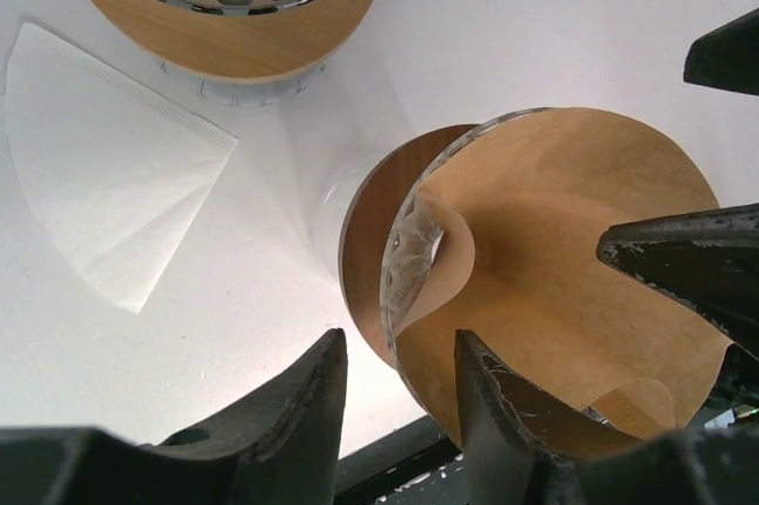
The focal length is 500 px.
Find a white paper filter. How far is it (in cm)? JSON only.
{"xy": [120, 157], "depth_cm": 27.6}
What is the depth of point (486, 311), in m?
0.175
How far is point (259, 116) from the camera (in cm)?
29.1
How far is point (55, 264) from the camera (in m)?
0.276
